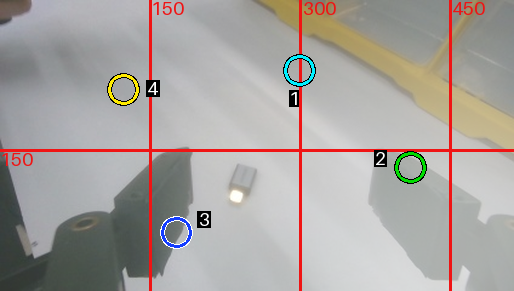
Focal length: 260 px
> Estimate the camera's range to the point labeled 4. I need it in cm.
22.9 cm
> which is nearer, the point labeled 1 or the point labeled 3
The point labeled 3
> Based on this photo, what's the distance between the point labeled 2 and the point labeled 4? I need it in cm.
22.7 cm
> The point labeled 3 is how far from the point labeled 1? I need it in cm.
22.0 cm
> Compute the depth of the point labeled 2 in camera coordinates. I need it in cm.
8.3 cm
